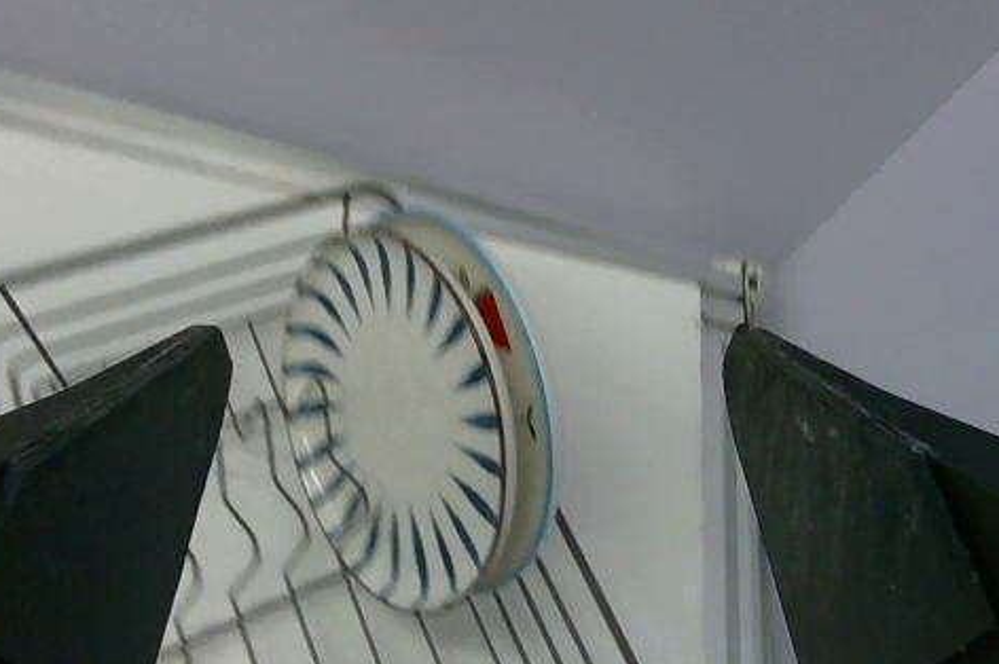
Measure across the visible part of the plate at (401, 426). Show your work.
Real size: about 19.4 cm
Edge pixels: (353, 236), (445, 605)
Apparent size = sqrt((445 - 353)^2 + (605 - 236)^2) = 380 px
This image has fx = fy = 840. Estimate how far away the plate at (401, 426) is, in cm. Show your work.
Distance = focal length * real size / apparent size = 840 * 19.4 / 380 = 42.9 cm
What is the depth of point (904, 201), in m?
0.542
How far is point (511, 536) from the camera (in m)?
0.380
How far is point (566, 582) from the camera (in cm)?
52.1
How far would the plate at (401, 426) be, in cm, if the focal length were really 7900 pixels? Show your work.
Distance = focal length * real size / apparent size = 7900 * 19.4 / 380 = 403.3 cm
